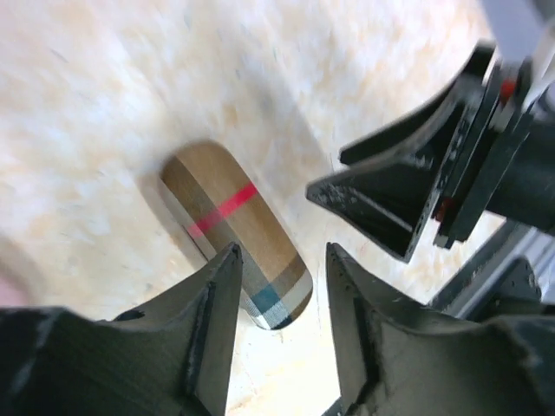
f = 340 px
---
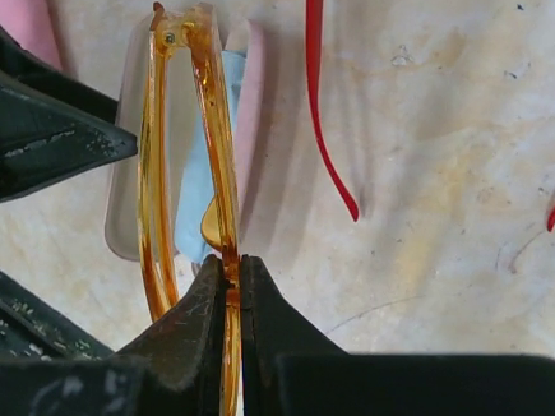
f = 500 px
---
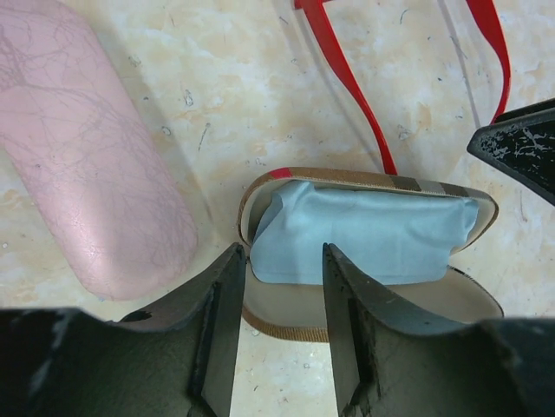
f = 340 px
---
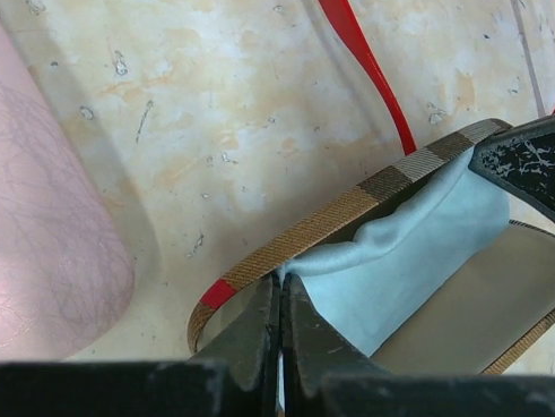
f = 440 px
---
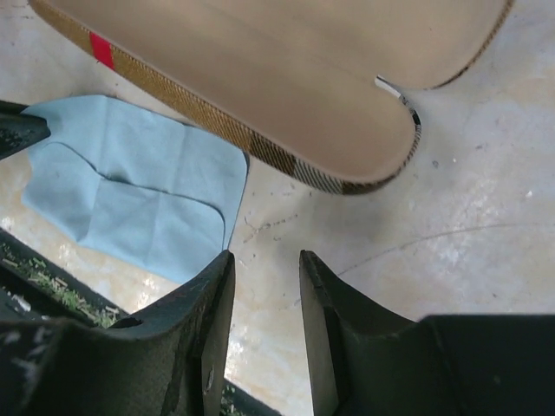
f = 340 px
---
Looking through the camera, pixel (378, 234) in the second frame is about two hundred ninety-three millimetres away.
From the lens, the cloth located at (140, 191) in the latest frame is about one hundred eighty-seven millimetres away.
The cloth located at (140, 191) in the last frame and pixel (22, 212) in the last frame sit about ninety-seven millimetres from each other.
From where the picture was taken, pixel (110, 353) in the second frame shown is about three hundred ninety-two millimetres away.
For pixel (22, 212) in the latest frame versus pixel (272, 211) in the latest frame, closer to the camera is pixel (272, 211) in the latest frame.
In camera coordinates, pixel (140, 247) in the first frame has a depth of two hundred forty-five millimetres.
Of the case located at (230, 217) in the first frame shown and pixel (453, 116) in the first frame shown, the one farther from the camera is the case located at (230, 217) in the first frame shown.
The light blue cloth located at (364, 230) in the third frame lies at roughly one hundred ninety-eight millimetres from the camera.
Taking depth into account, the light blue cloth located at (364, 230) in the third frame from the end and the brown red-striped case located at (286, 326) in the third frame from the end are seventy-three millimetres apart.
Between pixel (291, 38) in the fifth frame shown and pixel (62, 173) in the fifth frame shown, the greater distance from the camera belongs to pixel (62, 173) in the fifth frame shown.
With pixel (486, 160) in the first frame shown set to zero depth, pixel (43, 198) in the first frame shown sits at sixty-one millimetres.
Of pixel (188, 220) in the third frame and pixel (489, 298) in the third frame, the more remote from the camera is pixel (489, 298) in the third frame.
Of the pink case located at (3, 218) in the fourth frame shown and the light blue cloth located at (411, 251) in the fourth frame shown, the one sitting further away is the light blue cloth.
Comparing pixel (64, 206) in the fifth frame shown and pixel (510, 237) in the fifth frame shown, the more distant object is pixel (64, 206) in the fifth frame shown.
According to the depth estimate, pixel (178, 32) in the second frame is one hundred nine millimetres from the camera.
